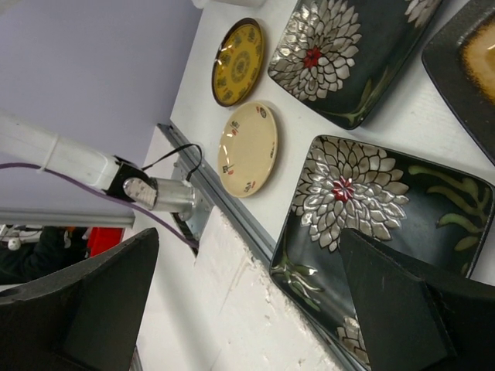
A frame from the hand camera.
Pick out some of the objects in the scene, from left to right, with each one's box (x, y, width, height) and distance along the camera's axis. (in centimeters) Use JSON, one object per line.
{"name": "yellow round plate", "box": [212, 18, 53, 89], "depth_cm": 53.2}
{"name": "yellow round plate", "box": [218, 102, 60, 96], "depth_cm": 48.4}
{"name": "black floral square plate", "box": [268, 0, 173, 129], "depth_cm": 35.3}
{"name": "black floral square plate", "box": [270, 136, 224, 229], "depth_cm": 25.3}
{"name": "black floral square plate", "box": [422, 0, 73, 164], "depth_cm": 24.2}

